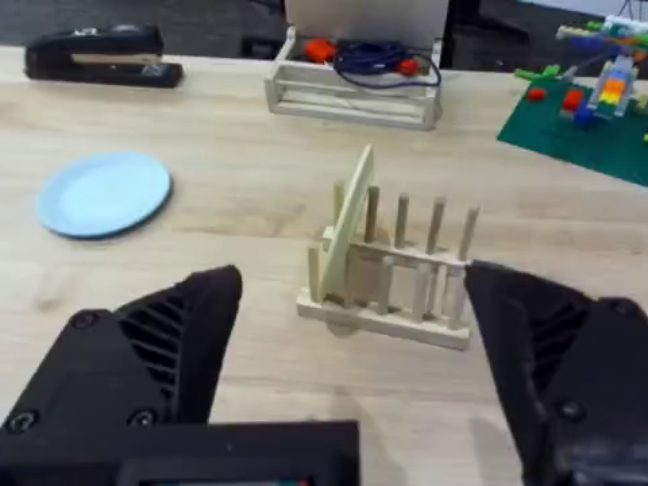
**Please identify which of the light sky-blue plate at (104, 193) and the small wooden dish rack at (388, 276) is nearest the camera.**
The small wooden dish rack

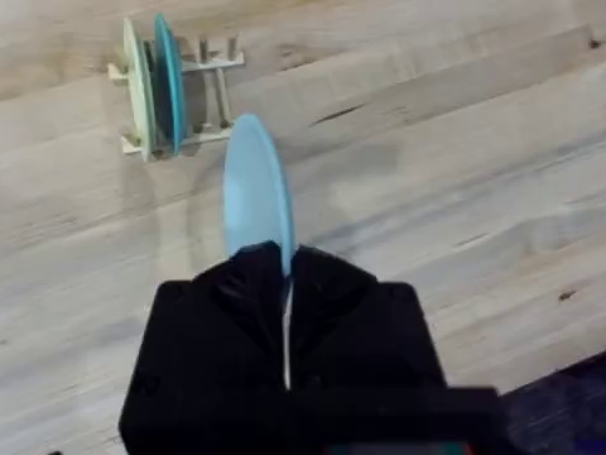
**Please identify which of the teal plate at (171, 81) and the spot at (18, 46) is nearest the camera.**
The teal plate at (171, 81)

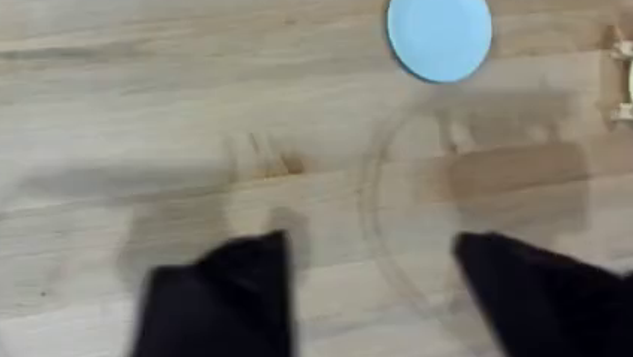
**Please identify which of the spot at (547, 5) and the spot at (154, 117) is nearest the camera.**
The spot at (154, 117)

